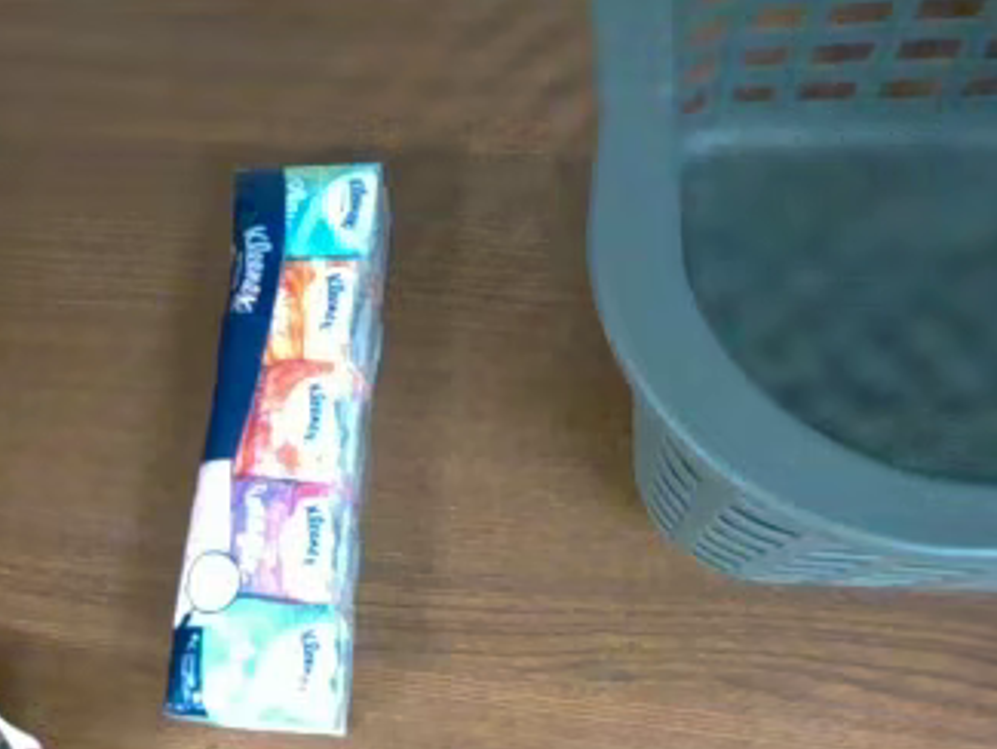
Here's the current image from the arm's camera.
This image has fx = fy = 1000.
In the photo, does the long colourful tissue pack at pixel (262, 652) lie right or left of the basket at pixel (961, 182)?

left

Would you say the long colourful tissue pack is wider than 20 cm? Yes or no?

no

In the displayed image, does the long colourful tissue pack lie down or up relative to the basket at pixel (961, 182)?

down

